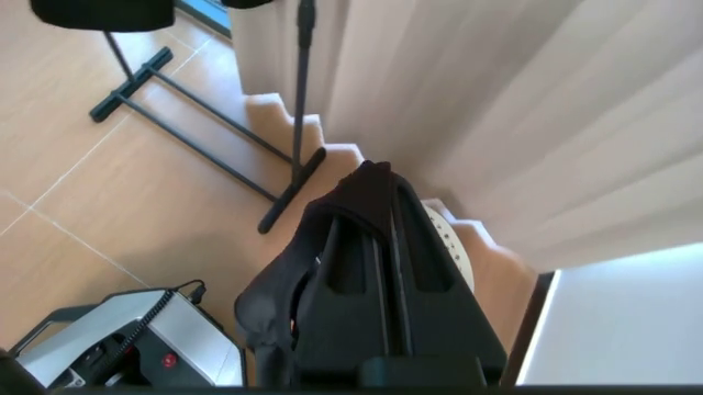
I'm wondering how far the spot at x=85, y=121 is from the spot at x=383, y=110. Use inches. Roughly is fine. Tell me briefly.
Answer:
About 44 in, straight-line.
Roughly how far is the spot at x=575, y=35 from the spot at x=266, y=239 in the actual scene (inches)? Roughly is fine. Tell me briefly.
Answer:
Estimated: 42 in.
Which is closest to the camera between the spot at x=383, y=110 and the spot at x=575, y=35? Answer in a sentence.
Answer:
The spot at x=575, y=35 is closer.
Is the spot at x=618, y=377 in front of the spot at x=85, y=121, as seen from the camera?
Answer:
Yes
